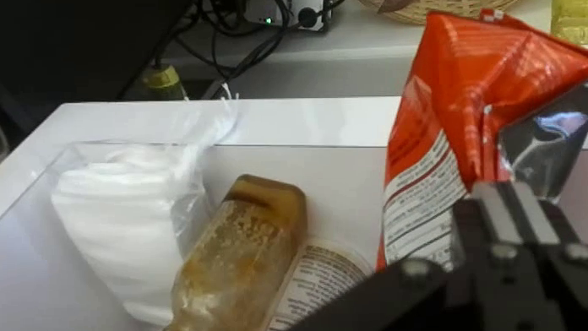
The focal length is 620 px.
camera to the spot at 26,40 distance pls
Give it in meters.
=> Around 0.402 meters.
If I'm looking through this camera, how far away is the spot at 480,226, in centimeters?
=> Approximately 14.6 centimeters.
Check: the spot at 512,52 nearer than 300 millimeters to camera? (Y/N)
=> Y
